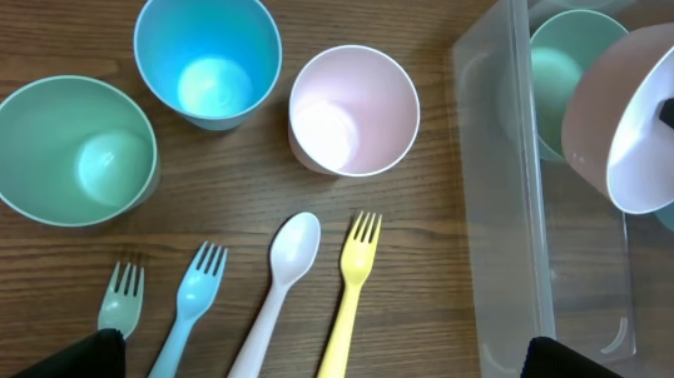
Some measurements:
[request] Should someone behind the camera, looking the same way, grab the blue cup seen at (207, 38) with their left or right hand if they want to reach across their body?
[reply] Right.
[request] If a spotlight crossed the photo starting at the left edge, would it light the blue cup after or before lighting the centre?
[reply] Before.
